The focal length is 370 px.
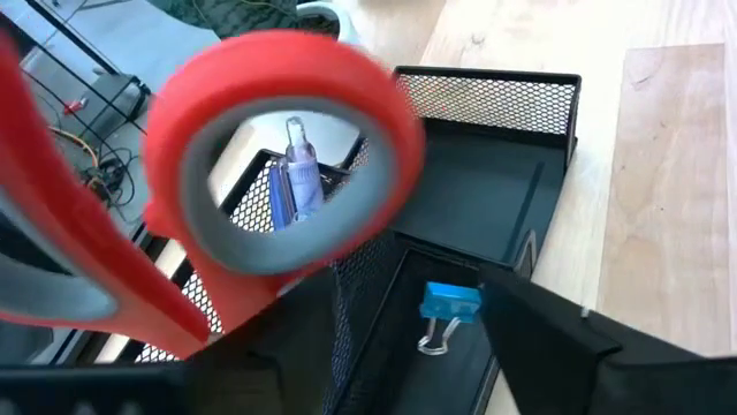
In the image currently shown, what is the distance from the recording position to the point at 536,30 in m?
0.275

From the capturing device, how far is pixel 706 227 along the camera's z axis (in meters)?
0.172

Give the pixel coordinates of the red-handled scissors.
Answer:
(278, 151)

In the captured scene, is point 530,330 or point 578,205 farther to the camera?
point 578,205

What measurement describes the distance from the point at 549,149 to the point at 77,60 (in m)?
3.694

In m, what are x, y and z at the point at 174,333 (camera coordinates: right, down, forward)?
(-0.044, 0.027, 0.083)

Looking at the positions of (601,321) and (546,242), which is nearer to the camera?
(601,321)

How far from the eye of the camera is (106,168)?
212.9 centimetres

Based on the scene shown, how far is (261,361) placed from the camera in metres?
0.056

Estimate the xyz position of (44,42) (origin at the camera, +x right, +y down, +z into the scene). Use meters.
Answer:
(-2.697, -1.394, 3.045)

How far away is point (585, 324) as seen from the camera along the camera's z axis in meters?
0.067

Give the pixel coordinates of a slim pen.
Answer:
(301,173)

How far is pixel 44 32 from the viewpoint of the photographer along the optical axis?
9.887ft

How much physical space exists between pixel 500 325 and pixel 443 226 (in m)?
0.130

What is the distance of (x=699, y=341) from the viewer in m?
0.153

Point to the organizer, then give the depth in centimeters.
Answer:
(484, 219), 21.1 centimeters

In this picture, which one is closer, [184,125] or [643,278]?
[184,125]

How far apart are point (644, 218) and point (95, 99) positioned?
9.983ft

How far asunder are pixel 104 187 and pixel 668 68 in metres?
2.458

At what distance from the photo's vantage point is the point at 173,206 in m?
0.064

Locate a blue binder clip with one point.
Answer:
(448, 310)
